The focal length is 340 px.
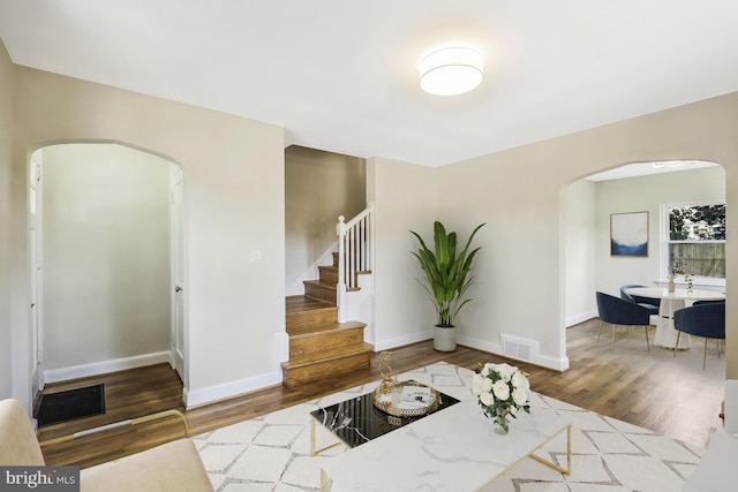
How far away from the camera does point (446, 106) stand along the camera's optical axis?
2.87 metres

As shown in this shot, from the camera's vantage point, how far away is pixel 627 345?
458 cm

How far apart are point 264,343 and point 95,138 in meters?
2.12

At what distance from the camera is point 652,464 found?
2086 mm

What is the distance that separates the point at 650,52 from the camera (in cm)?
204

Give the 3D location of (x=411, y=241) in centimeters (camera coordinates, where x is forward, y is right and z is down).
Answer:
(471, 58, -6)

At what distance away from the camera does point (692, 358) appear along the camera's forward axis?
3.97 metres

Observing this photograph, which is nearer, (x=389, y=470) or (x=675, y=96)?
(x=389, y=470)

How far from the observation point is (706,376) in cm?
345

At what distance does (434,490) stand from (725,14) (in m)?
2.68

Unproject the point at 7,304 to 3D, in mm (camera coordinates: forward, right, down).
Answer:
(2031, -2166, 352)

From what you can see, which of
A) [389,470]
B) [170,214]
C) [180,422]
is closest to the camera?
[389,470]

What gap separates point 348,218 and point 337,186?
0.55 meters

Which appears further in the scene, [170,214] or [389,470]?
[170,214]

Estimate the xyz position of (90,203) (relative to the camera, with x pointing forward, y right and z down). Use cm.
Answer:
(348, -286, -44)

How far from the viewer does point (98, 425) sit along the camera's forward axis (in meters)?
2.54

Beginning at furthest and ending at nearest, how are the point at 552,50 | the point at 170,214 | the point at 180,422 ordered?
1. the point at 170,214
2. the point at 180,422
3. the point at 552,50

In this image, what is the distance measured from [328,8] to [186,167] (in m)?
1.81

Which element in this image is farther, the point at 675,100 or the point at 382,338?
the point at 382,338

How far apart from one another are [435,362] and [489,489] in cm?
204

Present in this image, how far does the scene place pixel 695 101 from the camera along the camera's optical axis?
2715 millimetres

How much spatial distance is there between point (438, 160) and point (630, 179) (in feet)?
12.2

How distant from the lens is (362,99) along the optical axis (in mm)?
2736
